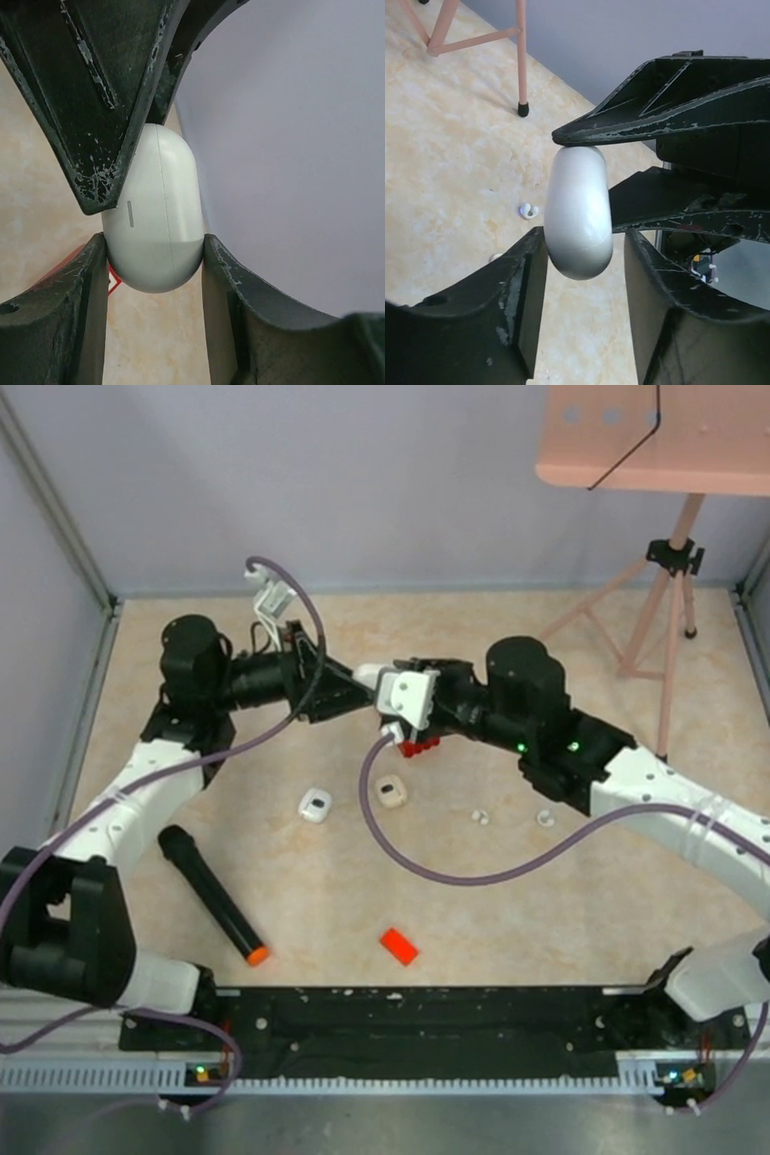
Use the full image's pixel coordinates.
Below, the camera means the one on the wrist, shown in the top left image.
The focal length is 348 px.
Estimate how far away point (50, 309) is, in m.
0.07
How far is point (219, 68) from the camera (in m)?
0.66
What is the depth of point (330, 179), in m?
0.53
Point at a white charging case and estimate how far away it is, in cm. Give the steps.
Position in the image: (155, 217)
Endpoints: (102, 215), (201, 202)
Span in the image = √((201 − 102)² + (215 − 202)²) = 100 px
Real span ≈ 3.8 cm
Distance = focal length × real span / span in the image = 348 × 3.8 / 100 = 13.2 cm
